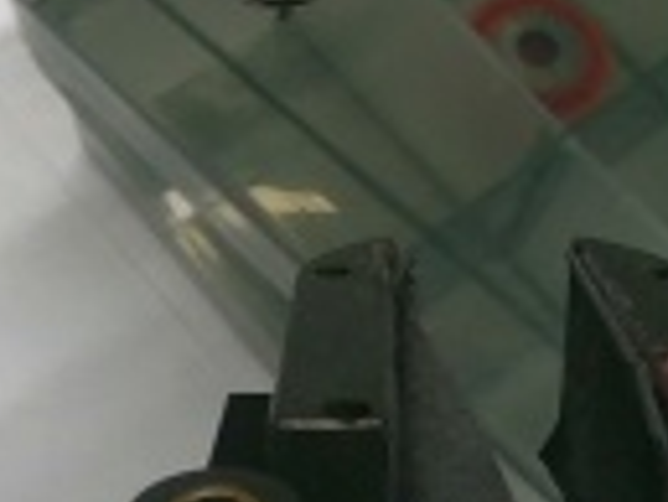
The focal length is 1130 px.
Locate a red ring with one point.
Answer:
(535,49)

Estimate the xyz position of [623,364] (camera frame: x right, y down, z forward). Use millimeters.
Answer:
(23, 9, 89)

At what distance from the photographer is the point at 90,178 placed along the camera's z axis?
25.2 centimetres

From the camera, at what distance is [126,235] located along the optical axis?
245 mm

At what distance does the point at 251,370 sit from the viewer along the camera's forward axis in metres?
0.23

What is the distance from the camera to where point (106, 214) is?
247 millimetres

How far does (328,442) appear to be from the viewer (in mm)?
79

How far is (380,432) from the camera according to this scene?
7.9 centimetres

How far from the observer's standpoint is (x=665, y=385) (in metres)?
0.08

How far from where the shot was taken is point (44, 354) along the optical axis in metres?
0.22

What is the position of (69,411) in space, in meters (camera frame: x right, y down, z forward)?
(-0.050, 0.030, 0.214)
